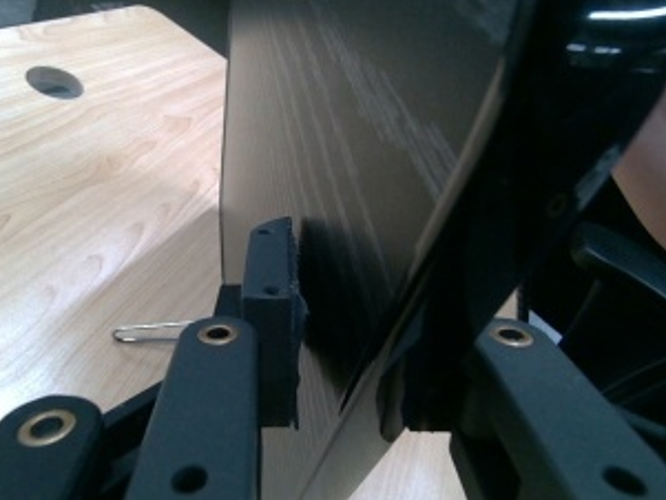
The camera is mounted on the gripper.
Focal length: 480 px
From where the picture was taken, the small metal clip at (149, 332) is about 30.4 cm away.
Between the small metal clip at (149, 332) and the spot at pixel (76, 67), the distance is 30.6 cm.
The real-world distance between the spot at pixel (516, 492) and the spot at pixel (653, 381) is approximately 55.6 cm.
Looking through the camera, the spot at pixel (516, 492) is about 6.9 cm away.
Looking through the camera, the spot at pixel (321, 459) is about 9.3 cm away.
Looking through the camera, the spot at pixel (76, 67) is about 44.9 cm away.
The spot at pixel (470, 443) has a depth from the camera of 7.7 cm.
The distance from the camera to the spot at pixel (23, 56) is 42.0 cm.
